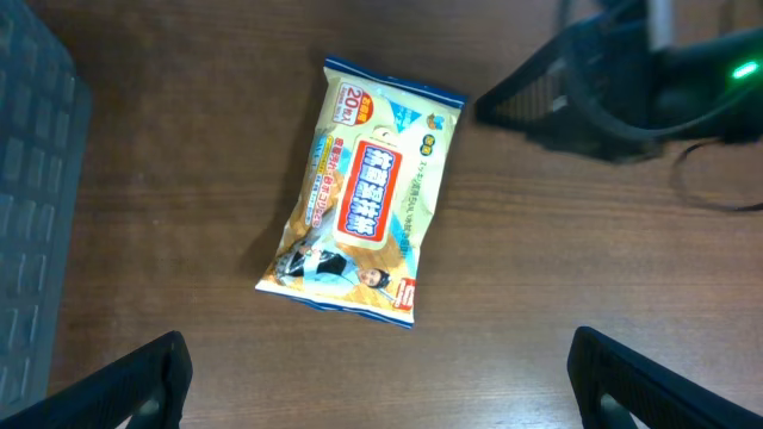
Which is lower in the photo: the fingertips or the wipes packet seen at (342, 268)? the fingertips
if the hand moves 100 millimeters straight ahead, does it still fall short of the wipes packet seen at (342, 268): yes
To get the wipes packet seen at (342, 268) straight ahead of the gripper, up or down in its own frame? down
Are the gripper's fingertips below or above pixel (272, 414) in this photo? above
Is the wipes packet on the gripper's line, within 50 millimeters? no
